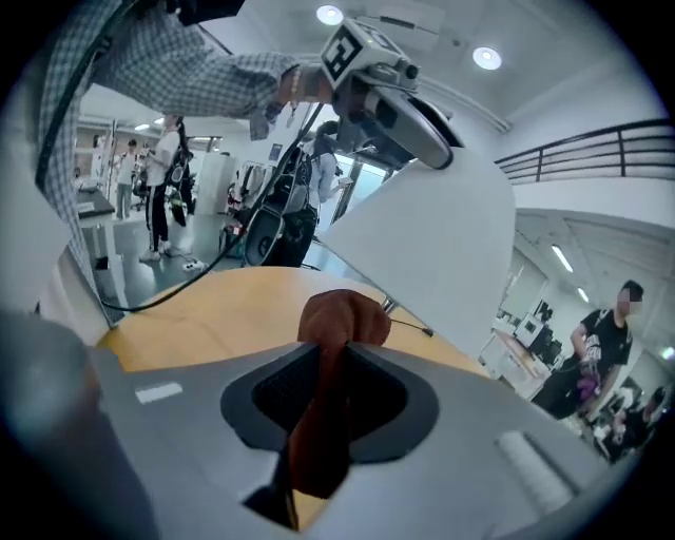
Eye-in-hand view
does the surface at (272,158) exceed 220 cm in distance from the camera yes
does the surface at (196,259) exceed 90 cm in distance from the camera yes
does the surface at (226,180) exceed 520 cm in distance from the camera no
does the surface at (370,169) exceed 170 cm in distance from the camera yes
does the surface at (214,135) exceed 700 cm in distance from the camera no
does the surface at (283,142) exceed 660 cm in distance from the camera no
